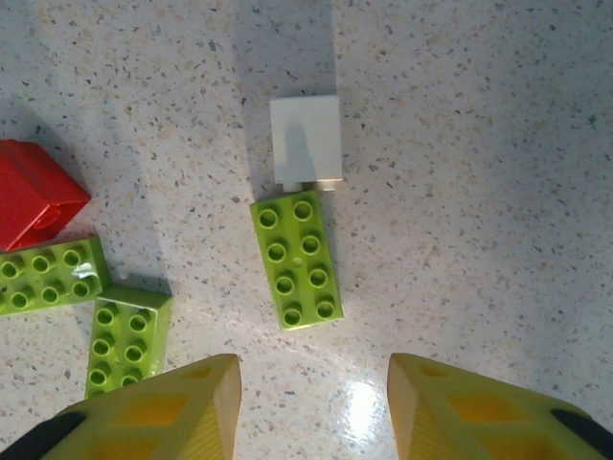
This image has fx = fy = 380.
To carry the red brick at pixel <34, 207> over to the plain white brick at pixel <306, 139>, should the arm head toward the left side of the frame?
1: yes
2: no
2

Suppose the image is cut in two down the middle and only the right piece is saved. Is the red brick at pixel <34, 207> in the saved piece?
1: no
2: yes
1

